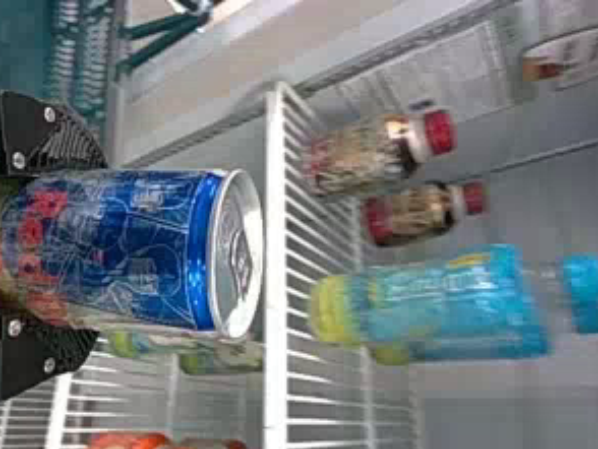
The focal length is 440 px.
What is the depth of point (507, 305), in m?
0.294
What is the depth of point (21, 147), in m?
0.136
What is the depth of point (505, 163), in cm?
57.3
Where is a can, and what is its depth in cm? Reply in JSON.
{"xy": [102, 248], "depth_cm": 12.8}
